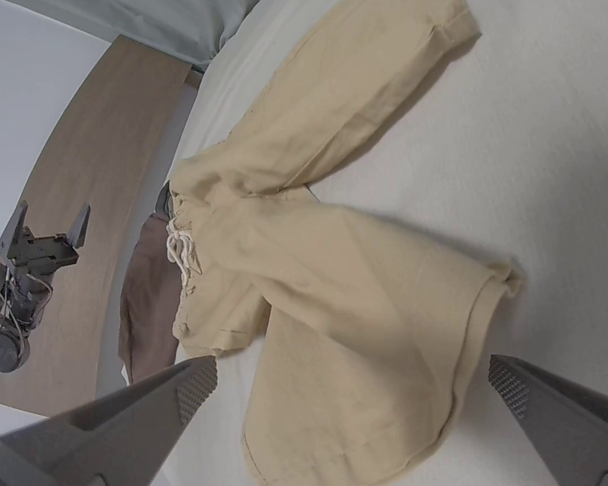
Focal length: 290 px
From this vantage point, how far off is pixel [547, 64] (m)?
roughly 0.087 m
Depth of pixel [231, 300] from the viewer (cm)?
roughly 29.6 cm
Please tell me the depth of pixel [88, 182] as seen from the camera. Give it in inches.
roughly 36.1 in
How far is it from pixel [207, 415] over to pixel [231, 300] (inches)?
roughly 5.3 in
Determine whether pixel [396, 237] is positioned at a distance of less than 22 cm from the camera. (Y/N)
Y
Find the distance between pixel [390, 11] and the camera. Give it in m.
roughly 0.186 m
